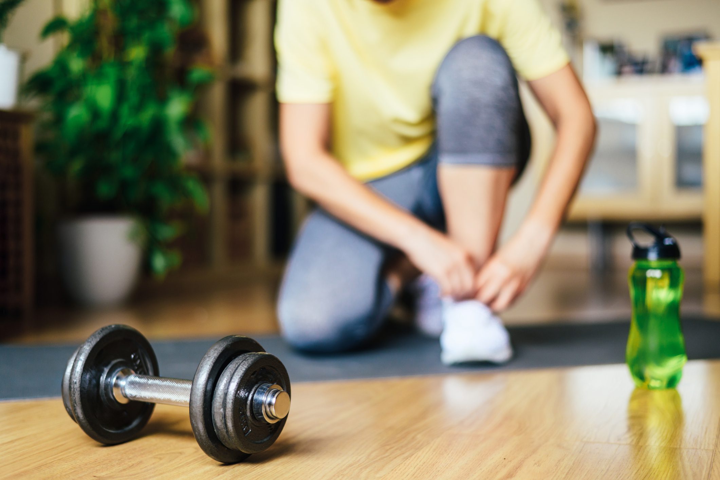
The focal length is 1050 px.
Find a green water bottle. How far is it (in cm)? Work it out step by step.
Pixel: (655, 310)
Opposite edges: (652, 226), (657, 388)
Size in the image = √((657 − 652)² + (388 − 226)²) = 162 px
True size ≈ 25.3 cm
Distance = focal length × true size ÷ size in the image = 1050 × 25.3 ÷ 162 = 164.0 cm
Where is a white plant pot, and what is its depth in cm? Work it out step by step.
Pixel: (99, 259)
Opposite edges: (96, 217), (103, 306)
Size in the image = √((103 − 96)² + (306 − 217)²) = 89 px
True size ≈ 25.8 cm
Distance = focal length × true size ÷ size in the image = 1050 × 25.8 ÷ 89 = 304.4 cm
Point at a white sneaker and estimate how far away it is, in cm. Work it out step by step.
Pixel: (472, 334)
Opposite edges: (443, 315), (510, 357)
Size in the image = √((510 − 443)² + (357 − 315)²) = 79 px
True size ≈ 14.0 cm
Distance = focal length × true size ÷ size in the image = 1050 × 14.0 ÷ 79 = 186.1 cm
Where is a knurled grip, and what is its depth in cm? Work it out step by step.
Pixel: (156, 389)
Opposite edges: (120, 385), (189, 393)
Size in the image = √((189 − 120)² + (393 − 385)²) = 69 px
True size ≈ 8.9 cm
Distance = focal length × true size ÷ size in the image = 1050 × 8.9 ÷ 69 = 135.4 cm
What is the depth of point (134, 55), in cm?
299.3
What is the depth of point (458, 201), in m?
1.967
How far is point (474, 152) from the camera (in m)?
1.941
